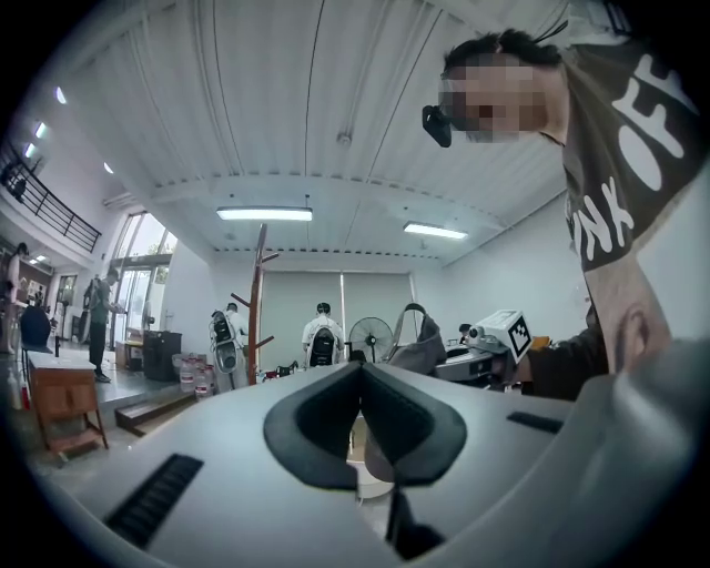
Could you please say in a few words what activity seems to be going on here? Handling or demonstrating a hand-held gripper
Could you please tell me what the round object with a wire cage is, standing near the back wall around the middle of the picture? It is an electric fan.
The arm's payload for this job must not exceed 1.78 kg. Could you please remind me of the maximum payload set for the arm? 1.78 kg
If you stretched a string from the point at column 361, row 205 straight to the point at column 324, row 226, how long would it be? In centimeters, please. Roughly 77 centimeters.
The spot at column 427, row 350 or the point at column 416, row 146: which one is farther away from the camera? The point at column 416, row 146.
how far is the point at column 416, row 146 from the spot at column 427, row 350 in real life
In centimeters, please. Roughly 201 centimeters.
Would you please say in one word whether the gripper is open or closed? Closed
